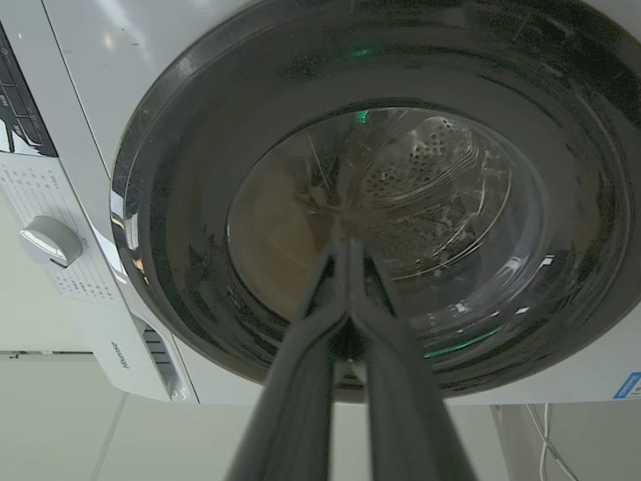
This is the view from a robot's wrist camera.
Okay, point (428, 61) versus point (519, 472): which one's closer to the camera?
Point (428, 61)
Camera-to-point (80, 274) range?
About 50.6 centimetres
What's the range from the camera to point (496, 356)?
About 48.5 centimetres
